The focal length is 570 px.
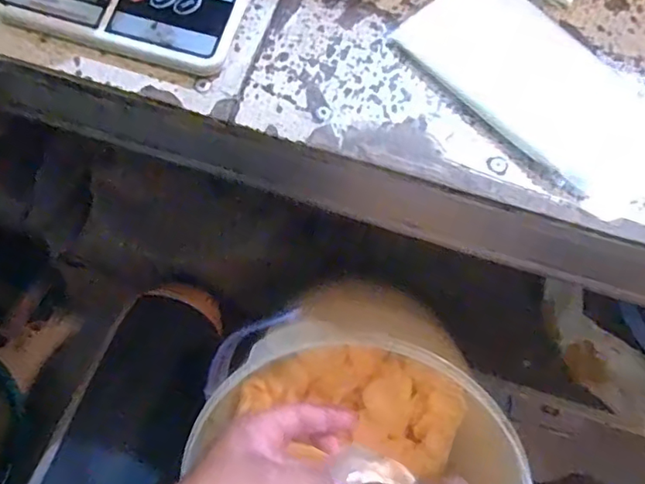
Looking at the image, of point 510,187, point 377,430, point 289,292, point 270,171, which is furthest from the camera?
point 289,292

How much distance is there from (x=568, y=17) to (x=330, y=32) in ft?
0.492

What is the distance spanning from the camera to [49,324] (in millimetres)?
1022

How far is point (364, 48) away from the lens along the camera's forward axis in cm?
34.1

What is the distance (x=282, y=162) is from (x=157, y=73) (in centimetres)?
17.8

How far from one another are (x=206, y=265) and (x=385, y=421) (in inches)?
9.92

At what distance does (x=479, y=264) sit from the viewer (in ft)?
2.214

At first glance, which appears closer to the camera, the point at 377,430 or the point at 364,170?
the point at 364,170

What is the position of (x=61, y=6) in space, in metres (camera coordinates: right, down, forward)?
(-0.157, -0.141, 0.321)

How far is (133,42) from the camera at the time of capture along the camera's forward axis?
323 mm

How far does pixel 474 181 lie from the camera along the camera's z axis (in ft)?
1.036

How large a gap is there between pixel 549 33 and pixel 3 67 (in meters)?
0.338

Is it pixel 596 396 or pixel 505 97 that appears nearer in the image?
pixel 505 97

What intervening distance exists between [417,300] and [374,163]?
402mm

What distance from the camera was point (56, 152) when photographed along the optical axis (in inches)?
29.08

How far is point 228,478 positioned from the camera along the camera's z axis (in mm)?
349

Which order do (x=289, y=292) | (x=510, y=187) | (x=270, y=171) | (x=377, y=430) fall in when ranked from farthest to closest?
(x=289, y=292)
(x=377, y=430)
(x=270, y=171)
(x=510, y=187)

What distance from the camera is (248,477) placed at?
0.351 m

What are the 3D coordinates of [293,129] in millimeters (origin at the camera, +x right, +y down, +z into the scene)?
(-17, -65, 320)

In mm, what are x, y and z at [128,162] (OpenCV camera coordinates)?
(-223, -92, 632)

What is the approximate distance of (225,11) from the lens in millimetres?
322

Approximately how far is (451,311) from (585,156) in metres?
0.392

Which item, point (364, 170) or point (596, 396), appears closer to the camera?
point (364, 170)
